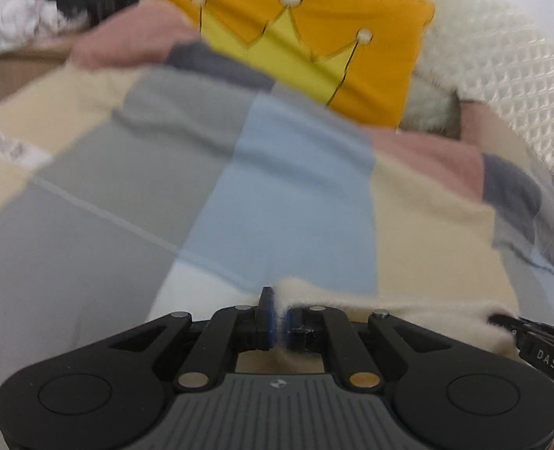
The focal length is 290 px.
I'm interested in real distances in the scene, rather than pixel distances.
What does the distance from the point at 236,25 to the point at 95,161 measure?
1.174 feet

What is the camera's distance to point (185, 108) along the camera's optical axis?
0.818 ft

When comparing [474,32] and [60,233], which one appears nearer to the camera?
[60,233]

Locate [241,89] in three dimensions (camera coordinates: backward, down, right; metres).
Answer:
(-0.275, -0.139, -0.037)

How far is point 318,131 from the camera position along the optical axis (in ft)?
0.894

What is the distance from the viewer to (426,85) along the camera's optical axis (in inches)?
21.55

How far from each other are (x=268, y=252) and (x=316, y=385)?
0.420 ft

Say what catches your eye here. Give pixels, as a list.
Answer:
- cream knit garment [416,312]

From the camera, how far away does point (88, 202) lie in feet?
0.546

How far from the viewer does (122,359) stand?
0.064 meters

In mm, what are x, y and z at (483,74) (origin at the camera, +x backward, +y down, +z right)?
(-496, -361, 491)

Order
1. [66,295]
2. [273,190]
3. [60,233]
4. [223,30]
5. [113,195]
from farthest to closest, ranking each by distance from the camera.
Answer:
[223,30] → [273,190] → [113,195] → [60,233] → [66,295]

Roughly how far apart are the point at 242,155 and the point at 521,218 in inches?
17.09

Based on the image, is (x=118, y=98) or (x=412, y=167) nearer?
(x=118, y=98)

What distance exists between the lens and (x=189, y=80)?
0.878 feet

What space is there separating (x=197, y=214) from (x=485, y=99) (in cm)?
71.7

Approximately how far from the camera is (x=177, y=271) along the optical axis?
15.7 cm

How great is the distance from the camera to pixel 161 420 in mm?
47
